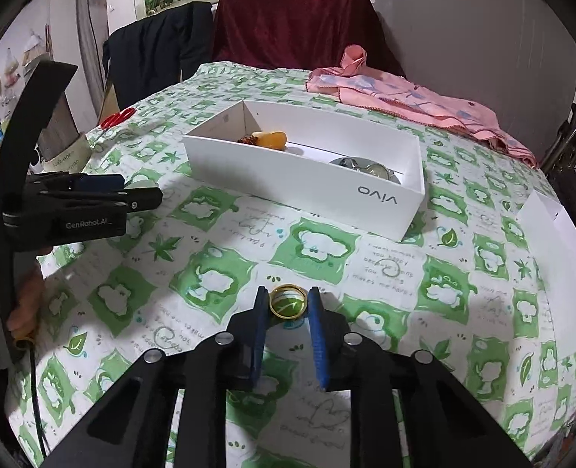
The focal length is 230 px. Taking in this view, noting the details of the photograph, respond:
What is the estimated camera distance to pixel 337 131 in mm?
207

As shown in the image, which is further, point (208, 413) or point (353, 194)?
point (353, 194)

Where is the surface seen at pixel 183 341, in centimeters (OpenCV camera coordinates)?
(-5.7, 5.8, 10.7)

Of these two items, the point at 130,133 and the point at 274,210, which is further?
the point at 130,133

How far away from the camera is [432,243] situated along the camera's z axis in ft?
0.493

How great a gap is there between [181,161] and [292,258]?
0.164m

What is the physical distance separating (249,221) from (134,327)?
10.7 cm

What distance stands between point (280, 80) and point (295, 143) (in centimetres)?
29.7

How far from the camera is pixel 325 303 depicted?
12.5 centimetres

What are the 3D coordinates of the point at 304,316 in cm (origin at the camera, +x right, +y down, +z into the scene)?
(0.9, 4.5, 12.1)

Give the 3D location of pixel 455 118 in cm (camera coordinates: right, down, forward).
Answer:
(29.0, -20.3, 29.1)

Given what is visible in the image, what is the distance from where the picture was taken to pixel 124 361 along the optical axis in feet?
0.306

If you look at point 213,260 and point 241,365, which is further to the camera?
point 213,260

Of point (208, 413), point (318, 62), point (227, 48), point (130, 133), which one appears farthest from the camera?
point (227, 48)

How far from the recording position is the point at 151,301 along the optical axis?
0.121 m

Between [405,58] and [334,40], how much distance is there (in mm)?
280

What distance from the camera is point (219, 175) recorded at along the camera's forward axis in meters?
0.183

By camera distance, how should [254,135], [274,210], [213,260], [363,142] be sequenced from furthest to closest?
[254,135] > [363,142] > [274,210] > [213,260]

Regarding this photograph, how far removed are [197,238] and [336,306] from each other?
4.05 inches

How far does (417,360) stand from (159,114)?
470 millimetres

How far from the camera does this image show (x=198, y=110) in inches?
12.69

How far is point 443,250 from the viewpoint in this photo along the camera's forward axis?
0.146 meters

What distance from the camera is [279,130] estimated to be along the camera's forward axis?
0.766ft
